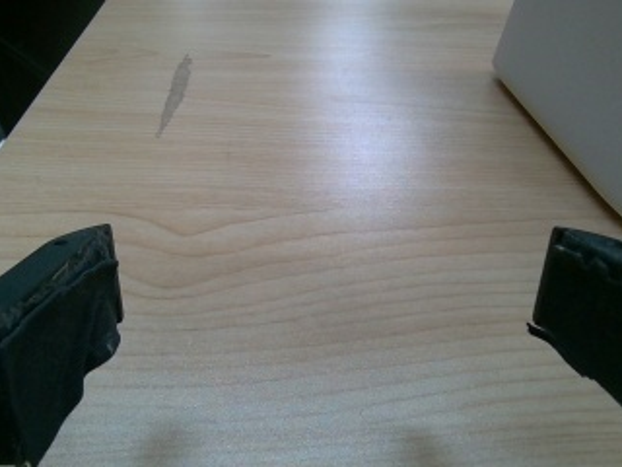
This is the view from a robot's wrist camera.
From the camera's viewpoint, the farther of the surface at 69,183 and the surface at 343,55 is the surface at 343,55.
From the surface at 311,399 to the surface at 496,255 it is 9.5 cm.
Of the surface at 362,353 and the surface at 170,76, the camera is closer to the surface at 362,353.
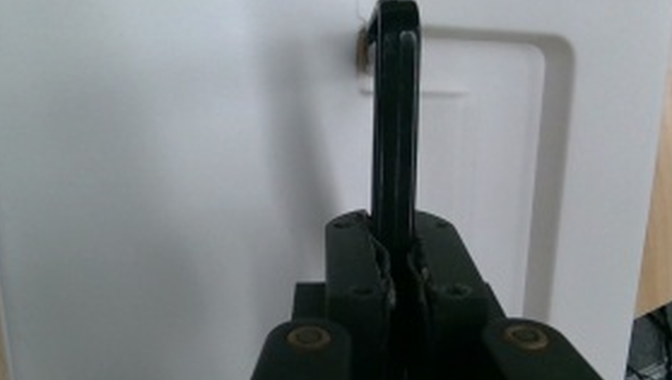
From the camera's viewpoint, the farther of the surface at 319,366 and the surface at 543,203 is the surface at 543,203.
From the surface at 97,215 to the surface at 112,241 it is 1.2 cm.
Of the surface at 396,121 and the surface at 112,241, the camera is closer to the surface at 396,121.
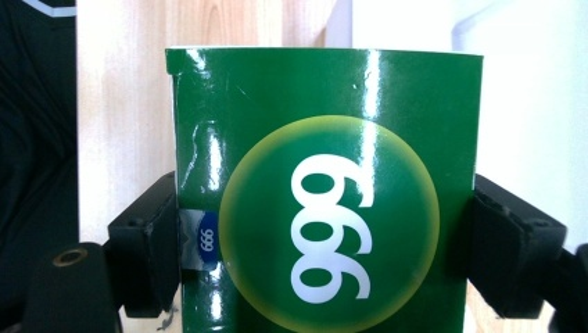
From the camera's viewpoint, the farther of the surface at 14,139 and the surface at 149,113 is the surface at 14,139.
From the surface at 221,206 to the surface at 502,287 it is 7.0 cm.
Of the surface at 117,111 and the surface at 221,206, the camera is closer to the surface at 221,206.
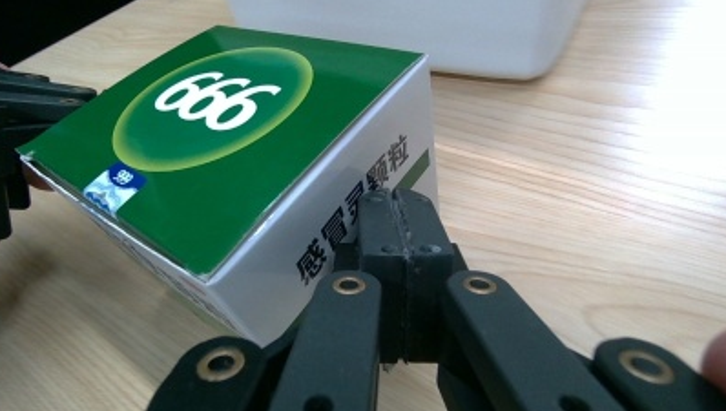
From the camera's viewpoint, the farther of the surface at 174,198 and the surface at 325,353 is the surface at 174,198.
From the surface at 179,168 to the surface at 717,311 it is 15.6 cm.
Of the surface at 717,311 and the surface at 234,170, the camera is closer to the surface at 234,170.
